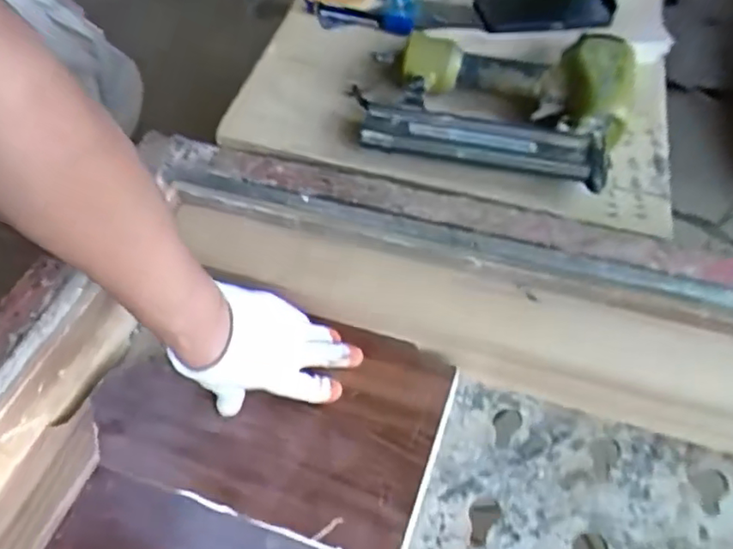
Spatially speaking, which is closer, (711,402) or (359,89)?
(711,402)

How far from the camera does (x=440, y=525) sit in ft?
1.69

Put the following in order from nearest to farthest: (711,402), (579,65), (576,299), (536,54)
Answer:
(711,402), (576,299), (579,65), (536,54)

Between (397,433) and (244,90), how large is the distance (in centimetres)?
40.3

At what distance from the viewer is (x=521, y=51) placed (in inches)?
28.52

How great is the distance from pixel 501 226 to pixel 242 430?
29.8 centimetres

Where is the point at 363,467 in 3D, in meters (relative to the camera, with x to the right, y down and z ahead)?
(-0.003, 0.164, 0.511)

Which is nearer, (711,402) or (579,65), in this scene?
(711,402)

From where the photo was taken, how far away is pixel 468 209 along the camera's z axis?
1.871 ft

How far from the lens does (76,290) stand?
565 mm

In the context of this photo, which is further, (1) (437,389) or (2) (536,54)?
(2) (536,54)

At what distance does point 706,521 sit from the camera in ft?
1.64

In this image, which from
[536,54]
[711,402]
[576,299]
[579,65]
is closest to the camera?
[711,402]

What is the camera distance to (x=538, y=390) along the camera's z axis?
1.852ft

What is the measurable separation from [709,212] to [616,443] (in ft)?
4.34

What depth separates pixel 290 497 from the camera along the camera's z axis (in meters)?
0.50

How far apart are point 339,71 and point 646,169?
1.150 ft

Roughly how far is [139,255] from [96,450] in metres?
0.26

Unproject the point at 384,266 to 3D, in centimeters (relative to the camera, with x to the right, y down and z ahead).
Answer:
(1.7, -0.8, 58.4)

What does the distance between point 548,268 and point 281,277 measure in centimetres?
25.7

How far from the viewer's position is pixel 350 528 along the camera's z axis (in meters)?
0.48

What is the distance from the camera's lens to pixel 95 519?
0.49m

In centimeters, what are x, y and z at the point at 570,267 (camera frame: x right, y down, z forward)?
(18.2, -0.7, 53.8)
